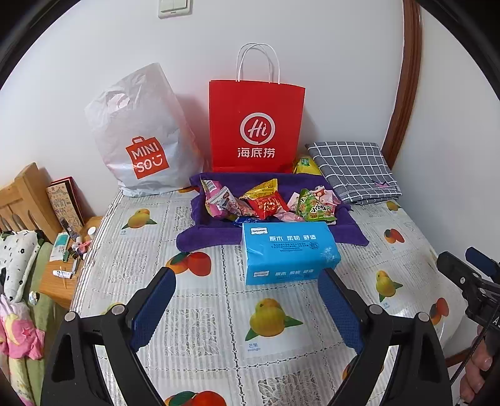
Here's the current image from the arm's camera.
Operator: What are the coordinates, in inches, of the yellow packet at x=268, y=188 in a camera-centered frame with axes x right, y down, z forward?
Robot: (1.9, -2.5, 16.4)
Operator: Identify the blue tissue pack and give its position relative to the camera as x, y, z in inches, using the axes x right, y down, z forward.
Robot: (1.9, 2.0, 10.9)
